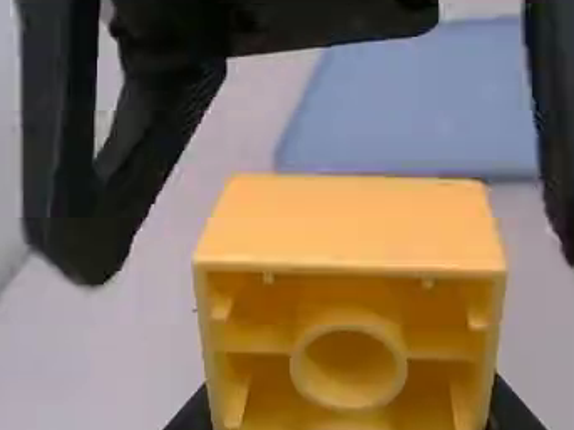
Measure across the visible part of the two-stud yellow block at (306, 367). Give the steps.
Actual span ≈ 3.2 cm
Endpoints: (204, 364), (494, 373)
Span in pixels = √((494 - 204)² + (373 - 364)²) = 290 px
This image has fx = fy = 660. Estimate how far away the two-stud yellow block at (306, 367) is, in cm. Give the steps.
Distance = focal length · actual span / span in pixels = 660 · 3.2 / 290 = 7.3 cm
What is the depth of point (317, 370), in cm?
7.5
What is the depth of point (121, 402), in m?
0.409
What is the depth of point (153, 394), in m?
0.409
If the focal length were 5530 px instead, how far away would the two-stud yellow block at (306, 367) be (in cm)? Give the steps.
Distance = focal length · actual span / span in pixels = 5530 · 3.2 / 290 = 61.0 cm
